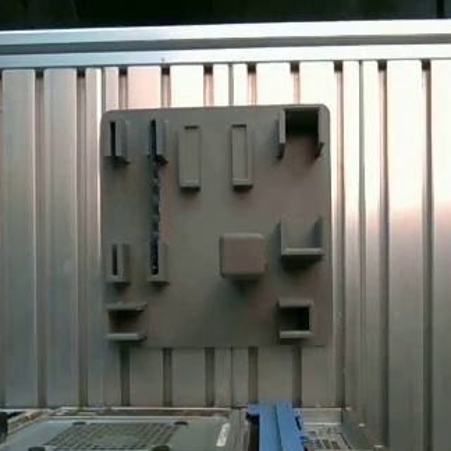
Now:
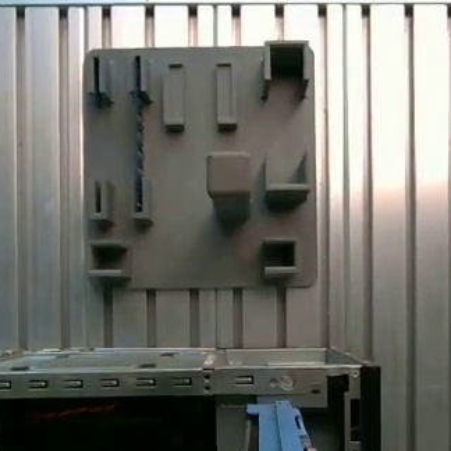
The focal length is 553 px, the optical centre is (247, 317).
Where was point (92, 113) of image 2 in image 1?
[109, 175]
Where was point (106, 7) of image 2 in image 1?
[122, 67]
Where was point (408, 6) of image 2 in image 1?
[425, 61]
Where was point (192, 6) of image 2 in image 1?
[208, 65]
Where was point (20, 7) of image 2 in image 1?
[38, 69]
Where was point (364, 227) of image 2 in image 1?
[380, 286]
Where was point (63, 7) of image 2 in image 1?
[80, 68]
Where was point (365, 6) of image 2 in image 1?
[381, 61]
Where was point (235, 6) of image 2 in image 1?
[251, 64]
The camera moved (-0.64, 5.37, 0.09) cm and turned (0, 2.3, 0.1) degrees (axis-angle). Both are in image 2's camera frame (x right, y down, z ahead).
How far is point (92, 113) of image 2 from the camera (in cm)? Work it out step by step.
In image 1: (109, 175)
Lens distortion: small
Without the rotation = (109, 175) rotated by (0, -2.3, -0.1) degrees = (85, 174)
Disparity in y = 174 − 113 = 61 px
Pixels from centre = 174 − 317 = -143 px
Depth = (focal length × move down − pixels from centre × move ahead) / disparity = (553 × 5.37 − (-143) × 0.09) / 61 = (2969.61 − (-12.87)) / 61 = 2982.48 / 61 = 48.9 cm
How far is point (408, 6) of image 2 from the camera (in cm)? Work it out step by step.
In image 1: (425, 61)
Lens distortion: too large to triangulate
Estimated depth ≈ 49.9 cm
